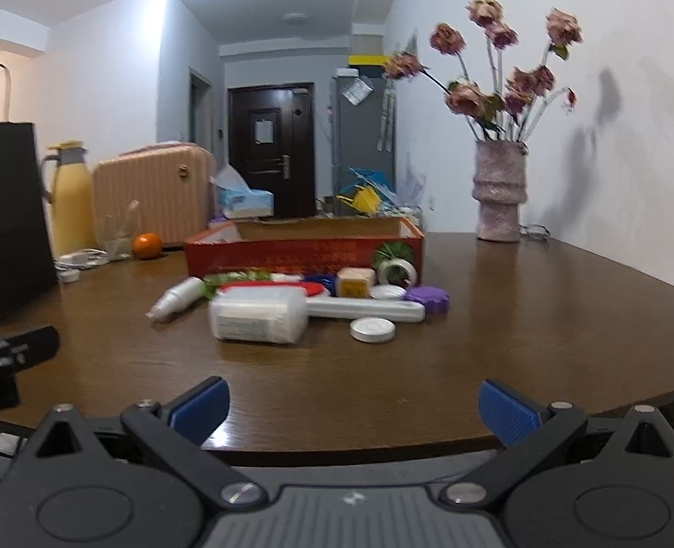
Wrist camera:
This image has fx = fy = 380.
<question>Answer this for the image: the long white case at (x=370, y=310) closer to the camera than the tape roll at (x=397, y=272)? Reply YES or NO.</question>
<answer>YES</answer>
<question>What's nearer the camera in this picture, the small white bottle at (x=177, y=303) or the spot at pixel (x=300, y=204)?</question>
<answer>The small white bottle at (x=177, y=303)</answer>
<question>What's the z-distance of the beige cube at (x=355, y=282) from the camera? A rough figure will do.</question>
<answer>460 millimetres</answer>
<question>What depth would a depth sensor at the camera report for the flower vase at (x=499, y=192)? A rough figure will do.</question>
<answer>813 millimetres</answer>
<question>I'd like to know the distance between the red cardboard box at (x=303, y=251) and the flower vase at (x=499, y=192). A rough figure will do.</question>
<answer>539 millimetres</answer>
